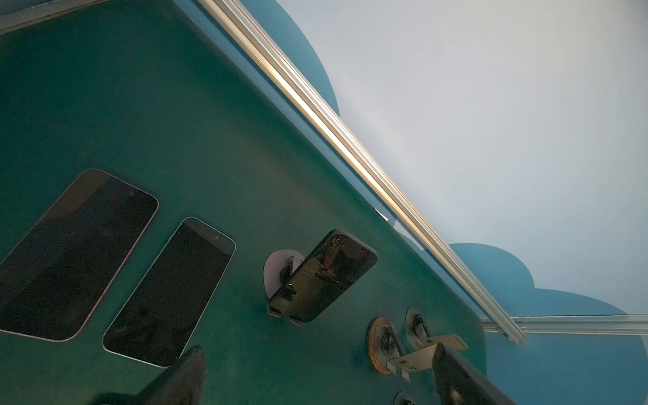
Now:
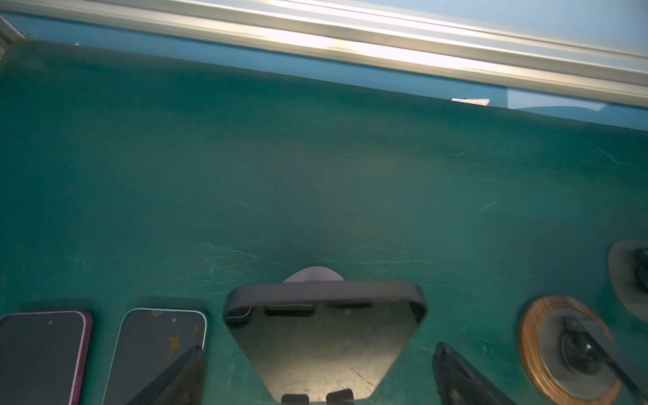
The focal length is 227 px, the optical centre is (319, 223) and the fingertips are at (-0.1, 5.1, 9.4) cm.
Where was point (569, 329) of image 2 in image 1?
[388, 332]
